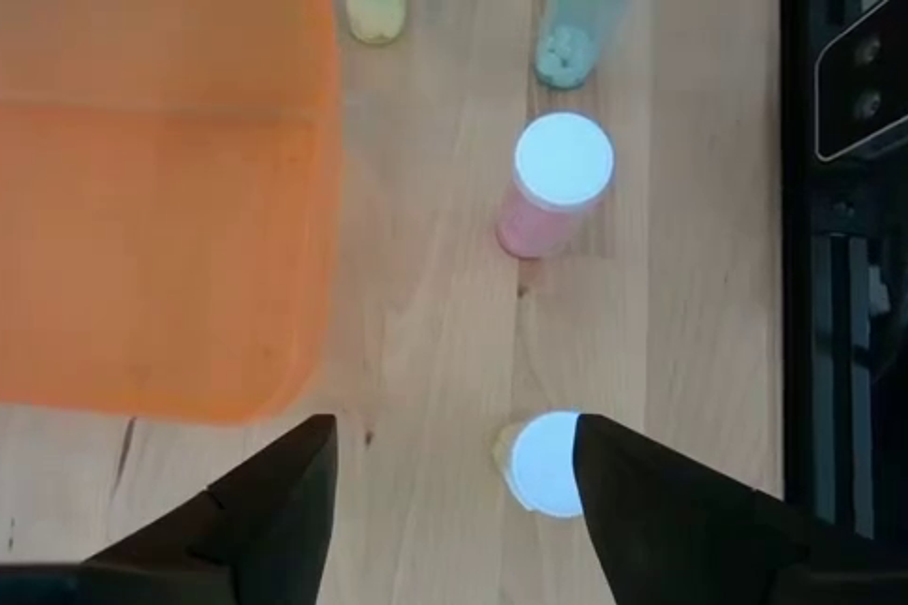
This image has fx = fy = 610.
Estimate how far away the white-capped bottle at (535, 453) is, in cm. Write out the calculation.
True size ≈ 2.4 cm
Endpoints: (535, 415), (537, 512)
Size in pixels = sqrt((537 - 535)^2 + (512 - 415)^2) = 97 px
Distance from the camera = focal length * true size / size in pixels = 610 * 2.4 / 97 = 15.1 cm
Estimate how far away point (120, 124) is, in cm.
23.8
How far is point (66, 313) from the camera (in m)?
0.228
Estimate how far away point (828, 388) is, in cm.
21.1
